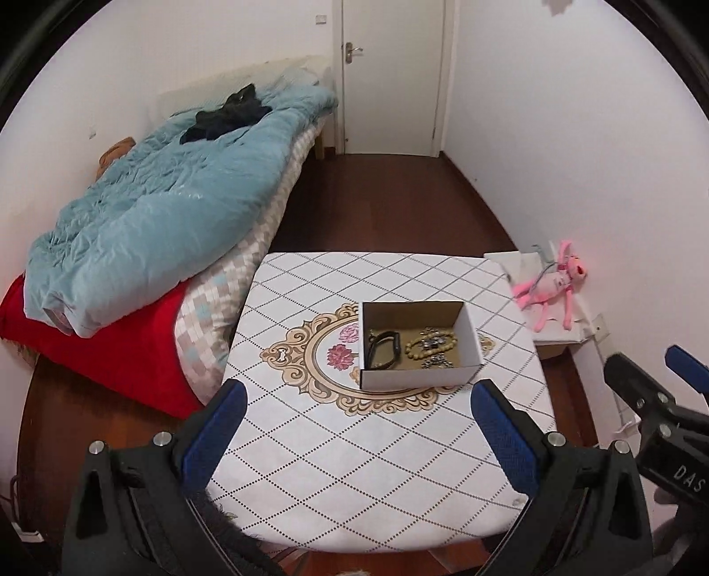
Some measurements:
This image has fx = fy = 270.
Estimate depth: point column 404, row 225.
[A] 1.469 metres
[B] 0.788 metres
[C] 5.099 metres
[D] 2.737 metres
A

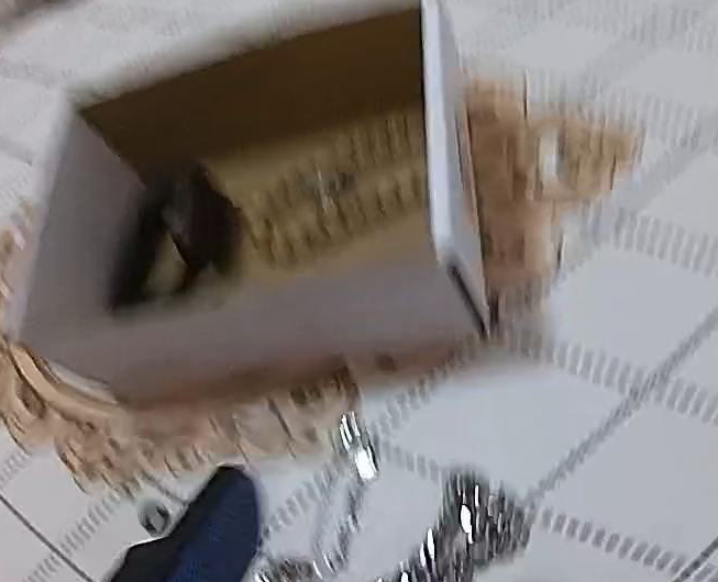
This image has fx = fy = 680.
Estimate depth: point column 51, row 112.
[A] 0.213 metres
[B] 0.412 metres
B

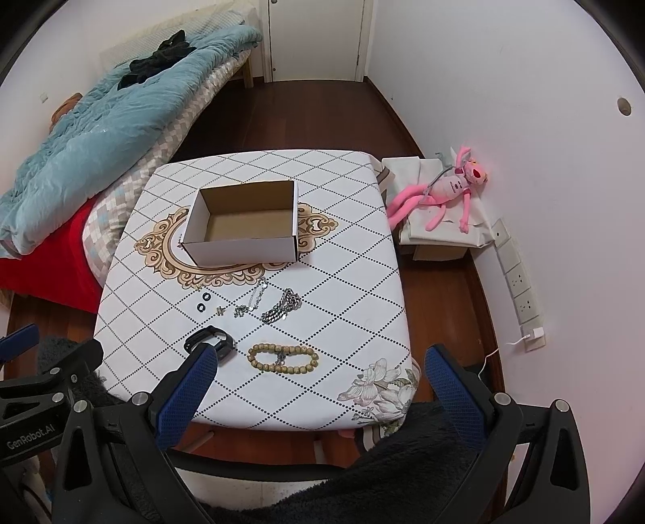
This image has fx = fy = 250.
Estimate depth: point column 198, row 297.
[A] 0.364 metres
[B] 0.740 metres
A

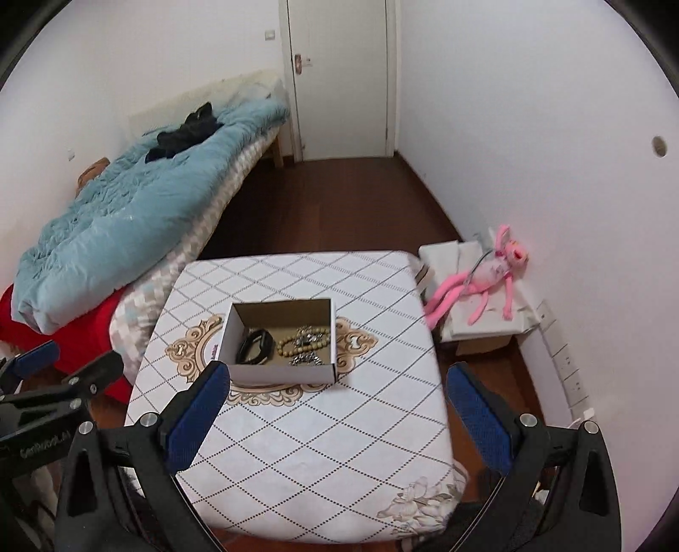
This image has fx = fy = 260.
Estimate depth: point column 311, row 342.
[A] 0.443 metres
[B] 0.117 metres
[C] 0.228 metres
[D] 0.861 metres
A

